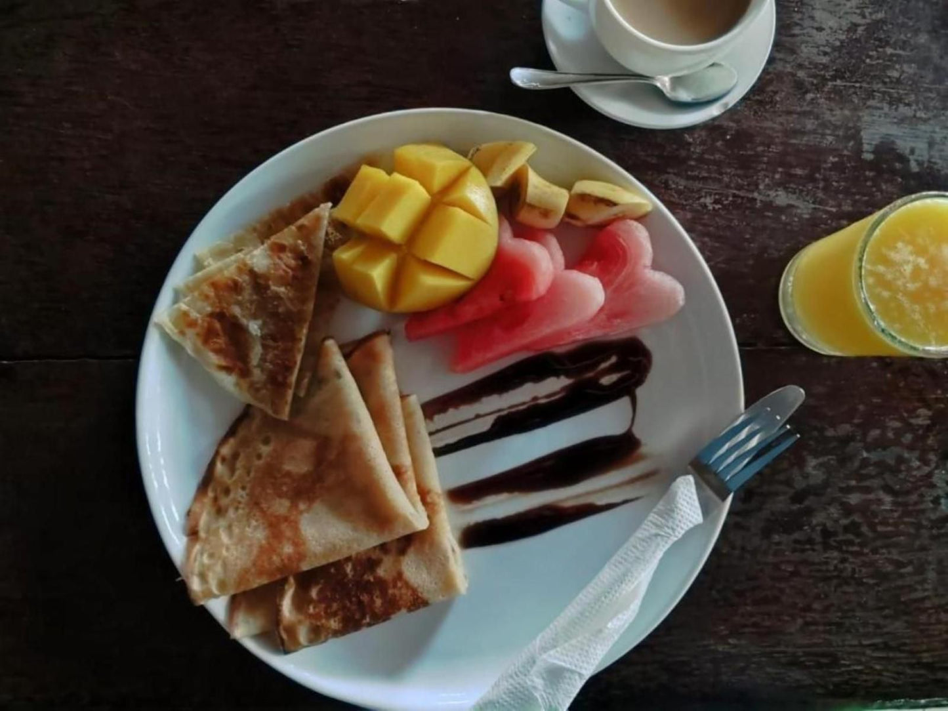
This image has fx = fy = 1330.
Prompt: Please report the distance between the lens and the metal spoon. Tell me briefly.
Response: Approximately 0.679 m.

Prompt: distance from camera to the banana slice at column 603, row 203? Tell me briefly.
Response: About 0.672 m from the camera.

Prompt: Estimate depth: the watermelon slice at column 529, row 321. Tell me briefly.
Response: That's 0.679 m.

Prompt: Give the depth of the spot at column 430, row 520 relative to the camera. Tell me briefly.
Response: The camera is 0.680 m from the spot at column 430, row 520.

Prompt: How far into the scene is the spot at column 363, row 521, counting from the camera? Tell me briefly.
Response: About 0.662 m.

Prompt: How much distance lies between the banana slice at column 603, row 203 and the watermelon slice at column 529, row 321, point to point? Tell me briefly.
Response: About 0.070 m, straight-line.

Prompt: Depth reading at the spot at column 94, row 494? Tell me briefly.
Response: Estimated at 0.688 m.

